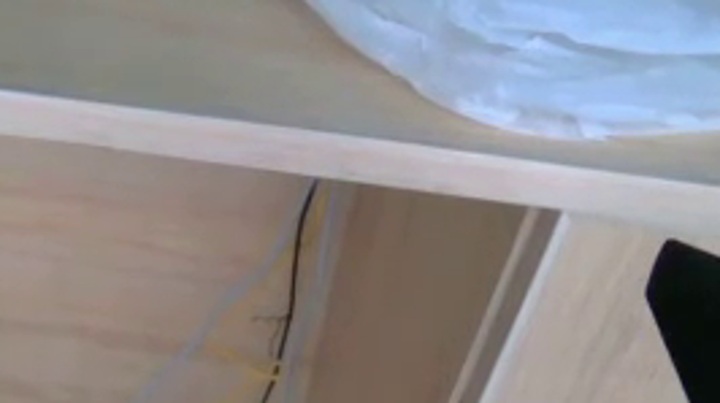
**Work out how far point (12,382) is from the camera's viewpoint.**
1050 millimetres

**What distance is there between point (458,147) and point (120,198)?**
655 millimetres

**Relative to the camera, is point (120,198) nearer than point (82,393)?**
yes

**does point (217,269) sit further than 2000 millimetres away from the lens**
no

**Let me check the distance from point (12,382) to point (217,269).**
337 millimetres

**What's the straight distance from point (391,309) over to point (82,393)?**
622 millimetres

**Let me know the depth of point (502,52).**
305 millimetres

